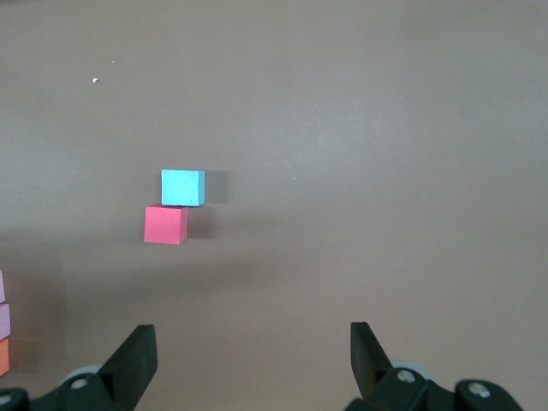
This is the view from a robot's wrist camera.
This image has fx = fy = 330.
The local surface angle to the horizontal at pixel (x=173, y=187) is 0°.
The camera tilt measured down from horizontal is 85°.
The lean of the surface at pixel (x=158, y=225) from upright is 89°.
